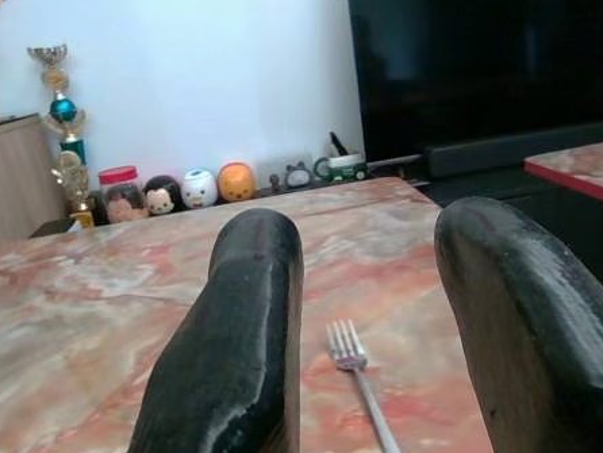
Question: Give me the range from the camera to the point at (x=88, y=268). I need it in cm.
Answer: 72 centimeters

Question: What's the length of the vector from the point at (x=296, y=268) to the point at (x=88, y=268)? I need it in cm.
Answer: 69 centimeters

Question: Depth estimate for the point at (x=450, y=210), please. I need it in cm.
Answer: 10 centimeters

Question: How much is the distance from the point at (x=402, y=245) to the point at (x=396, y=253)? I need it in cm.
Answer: 2 centimeters

